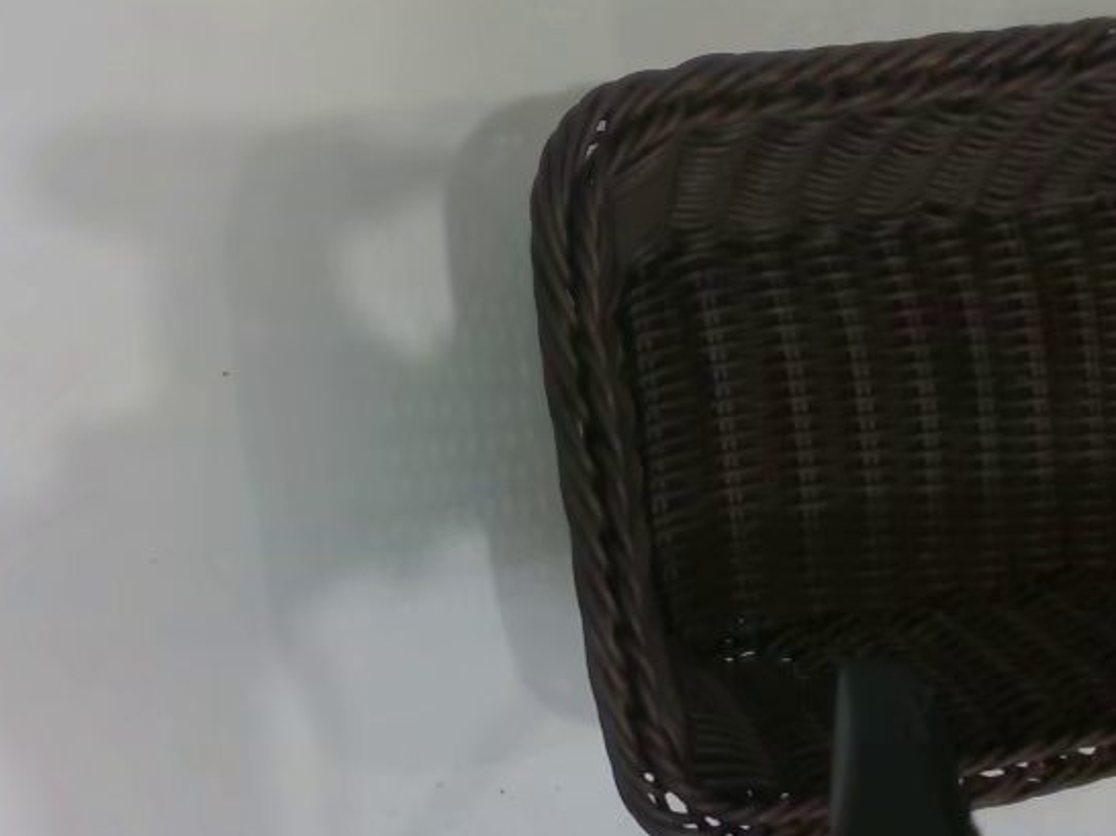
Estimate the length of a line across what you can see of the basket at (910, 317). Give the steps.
Actual size ≈ 20.0 cm
Edges: (899, 41), (975, 804)
Size in pixels = √((975 - 899)² + (804 - 41)²) = 767 px
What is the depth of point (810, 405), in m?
0.414
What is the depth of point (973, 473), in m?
0.431
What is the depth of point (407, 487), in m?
0.397
